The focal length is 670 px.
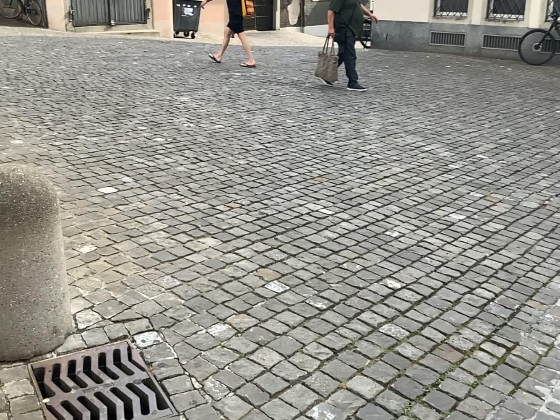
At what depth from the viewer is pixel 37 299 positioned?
245 cm

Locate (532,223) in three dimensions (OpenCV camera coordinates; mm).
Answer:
(1624, 87, 4395)

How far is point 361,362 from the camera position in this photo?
104 inches

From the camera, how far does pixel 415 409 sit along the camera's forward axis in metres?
2.39

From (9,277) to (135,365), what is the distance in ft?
1.83

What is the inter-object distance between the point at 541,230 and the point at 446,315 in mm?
1546

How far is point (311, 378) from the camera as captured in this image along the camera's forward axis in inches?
98.1

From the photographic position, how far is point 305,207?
4322 mm

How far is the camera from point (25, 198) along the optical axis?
2342 mm

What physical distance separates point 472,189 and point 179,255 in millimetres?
2531

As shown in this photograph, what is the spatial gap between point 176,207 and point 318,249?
3.15 feet

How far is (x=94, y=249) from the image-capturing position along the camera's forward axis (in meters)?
3.42

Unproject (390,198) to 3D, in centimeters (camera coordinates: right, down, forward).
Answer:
(76, -8, 466)

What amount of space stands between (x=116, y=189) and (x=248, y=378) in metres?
2.22

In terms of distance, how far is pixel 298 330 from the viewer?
281 cm

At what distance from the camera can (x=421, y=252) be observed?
3.78 m

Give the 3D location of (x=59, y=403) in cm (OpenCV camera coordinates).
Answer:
(-74, 65, 228)
